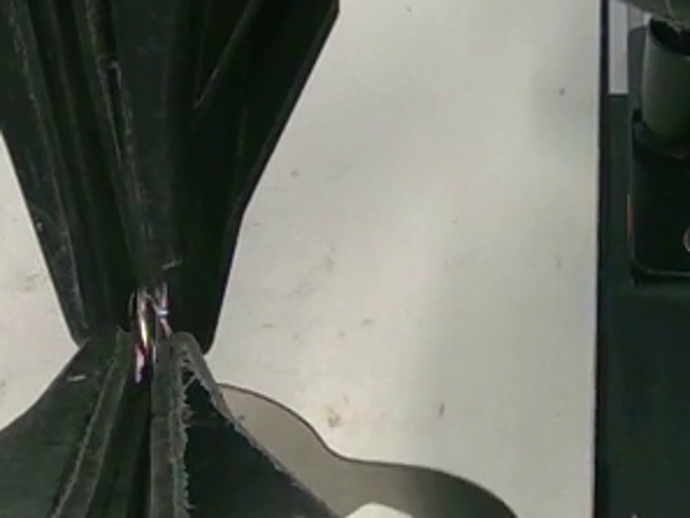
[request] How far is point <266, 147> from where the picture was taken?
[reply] 183 millimeters from the camera.
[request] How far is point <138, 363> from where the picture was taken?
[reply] 135 millimeters from the camera.
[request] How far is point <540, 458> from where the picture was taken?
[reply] 392 millimeters from the camera.
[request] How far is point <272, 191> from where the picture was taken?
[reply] 529 millimeters from the camera.
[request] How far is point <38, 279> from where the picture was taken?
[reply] 497 millimeters from the camera.
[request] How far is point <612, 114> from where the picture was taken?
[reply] 543 millimeters from the camera.
